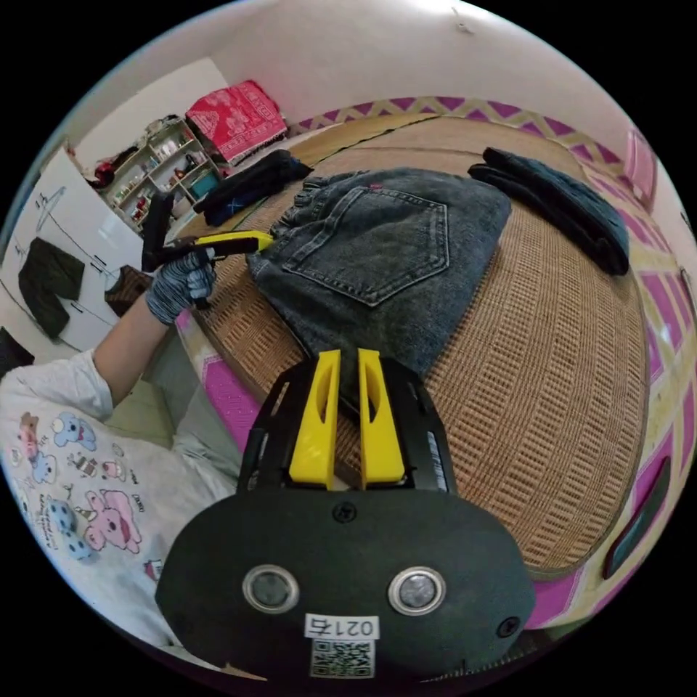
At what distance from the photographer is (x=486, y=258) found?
172mm

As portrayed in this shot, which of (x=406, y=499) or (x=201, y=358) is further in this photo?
(x=201, y=358)

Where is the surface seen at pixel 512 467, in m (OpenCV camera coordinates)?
(0.128, 0.090, 0.118)

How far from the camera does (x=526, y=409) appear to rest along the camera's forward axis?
131 mm

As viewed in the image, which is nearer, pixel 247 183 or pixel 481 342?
pixel 481 342

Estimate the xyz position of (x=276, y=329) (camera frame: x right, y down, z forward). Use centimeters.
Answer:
(-10.1, -3.2, 26.4)

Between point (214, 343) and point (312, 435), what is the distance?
0.324 m

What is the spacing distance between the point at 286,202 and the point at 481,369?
1.919ft

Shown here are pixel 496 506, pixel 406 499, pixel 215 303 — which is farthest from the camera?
pixel 215 303

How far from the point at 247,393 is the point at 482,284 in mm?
311

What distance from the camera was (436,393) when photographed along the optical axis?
0.529 ft

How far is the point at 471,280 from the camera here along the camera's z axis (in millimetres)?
169

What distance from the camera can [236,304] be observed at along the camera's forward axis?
319 millimetres

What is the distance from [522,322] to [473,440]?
0.124 metres

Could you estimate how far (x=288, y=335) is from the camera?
9.95 inches

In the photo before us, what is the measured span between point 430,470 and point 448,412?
10.8cm

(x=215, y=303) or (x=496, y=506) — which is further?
(x=215, y=303)

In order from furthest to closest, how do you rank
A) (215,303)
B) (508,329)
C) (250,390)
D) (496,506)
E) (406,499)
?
(215,303) → (250,390) → (508,329) → (496,506) → (406,499)

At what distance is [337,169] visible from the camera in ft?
1.503

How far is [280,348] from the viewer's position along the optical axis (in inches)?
9.78

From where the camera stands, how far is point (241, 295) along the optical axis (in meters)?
0.325

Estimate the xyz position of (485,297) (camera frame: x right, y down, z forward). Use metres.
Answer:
(0.137, -0.058, 0.181)

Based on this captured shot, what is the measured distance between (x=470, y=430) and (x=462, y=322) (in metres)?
0.099
